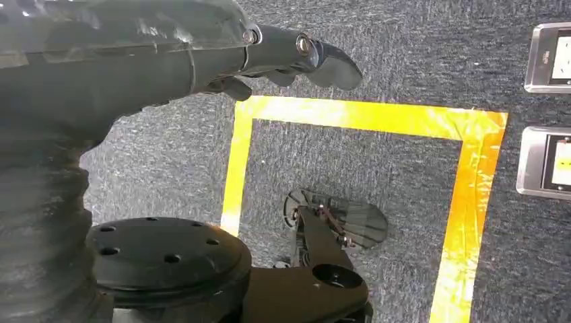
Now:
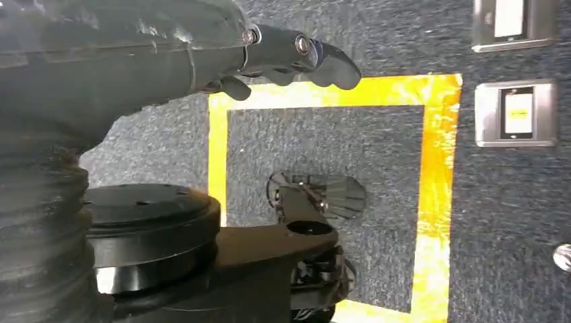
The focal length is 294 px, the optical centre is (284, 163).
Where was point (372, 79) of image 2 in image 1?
[409, 106]
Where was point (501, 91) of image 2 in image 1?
[551, 137]
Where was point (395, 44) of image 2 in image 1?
[438, 72]
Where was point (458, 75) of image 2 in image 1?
[504, 113]
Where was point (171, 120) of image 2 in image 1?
[195, 121]
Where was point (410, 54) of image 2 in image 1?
[453, 86]
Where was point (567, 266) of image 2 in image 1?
out of view
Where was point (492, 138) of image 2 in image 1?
[535, 187]
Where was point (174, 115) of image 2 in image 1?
[198, 116]
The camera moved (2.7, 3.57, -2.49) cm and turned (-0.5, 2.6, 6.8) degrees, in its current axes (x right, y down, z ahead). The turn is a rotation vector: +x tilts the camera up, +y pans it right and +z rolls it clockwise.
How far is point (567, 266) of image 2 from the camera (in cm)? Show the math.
Same point in image 1: out of view, so can't triangulate
Estimated depth ≈ 57.5 cm
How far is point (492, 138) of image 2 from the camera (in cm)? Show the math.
Same point in image 1: (535, 187)
Lens distortion: small
With the camera's turn undone = (535, 187) rotated by (0.5, -2.6, -6.8) degrees = (514, 156)
Disparity in x = 514 − 492 = 22 px
Pixels from centre = 514 − 284 = 230 px
Depth = (focal length × move right − pixels from centre × move ahead) ÷ disparity = (294 × 2.7 − 230 × (-2.49)) ÷ 22 = (793.8 − (-572.7)) ÷ 22 = 1366.5 ÷ 22 = 62.1 cm
